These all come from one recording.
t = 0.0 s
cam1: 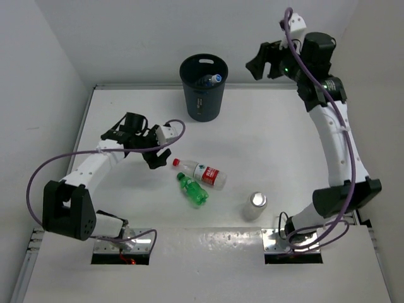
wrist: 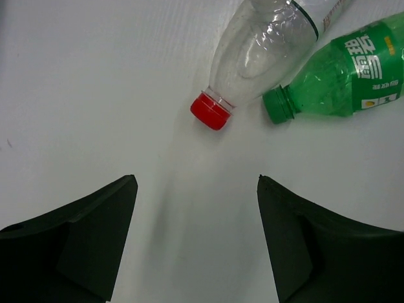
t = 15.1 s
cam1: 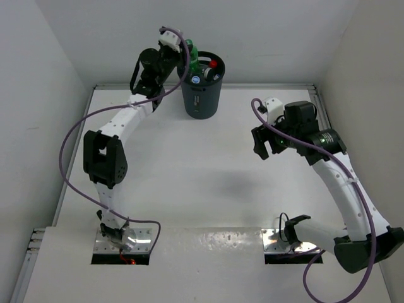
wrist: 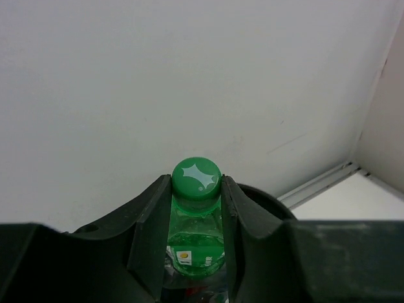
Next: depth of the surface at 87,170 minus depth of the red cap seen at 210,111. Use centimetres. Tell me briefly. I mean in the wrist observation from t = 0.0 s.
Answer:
6.8 cm farther.
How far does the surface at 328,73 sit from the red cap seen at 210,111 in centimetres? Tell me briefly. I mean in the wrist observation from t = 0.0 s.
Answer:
My estimate is 9.3 cm.
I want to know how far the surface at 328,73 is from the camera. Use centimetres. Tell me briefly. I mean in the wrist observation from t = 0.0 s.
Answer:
Estimated at 18.6 cm.
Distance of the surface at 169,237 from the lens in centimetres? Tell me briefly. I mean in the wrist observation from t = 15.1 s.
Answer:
Roughly 18.0 cm from the viewpoint.
